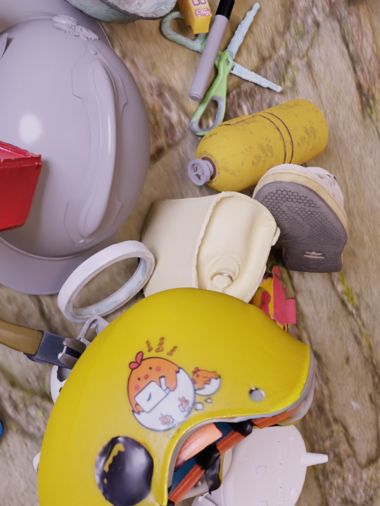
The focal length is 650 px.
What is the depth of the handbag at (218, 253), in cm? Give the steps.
Endpoints: (141, 235), (279, 235)
Physical size ≈ 12.9 cm
Size in pixels = 279 − 141 = 138 px
Depth = focal length × physical size ÷ size in pixels = 650 × 12.9 ÷ 138 = 60.8 cm
